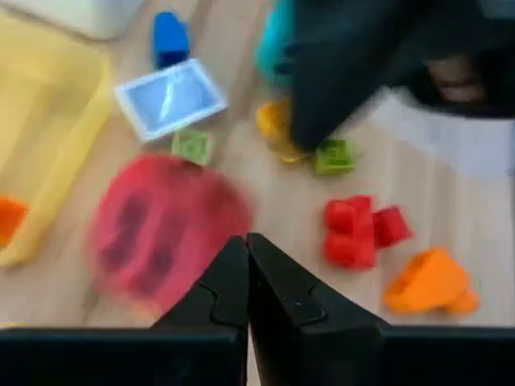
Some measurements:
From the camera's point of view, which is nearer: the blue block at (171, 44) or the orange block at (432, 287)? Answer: the orange block
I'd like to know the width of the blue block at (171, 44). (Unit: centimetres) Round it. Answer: 3 cm
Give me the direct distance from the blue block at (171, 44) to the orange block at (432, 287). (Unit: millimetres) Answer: 324 mm
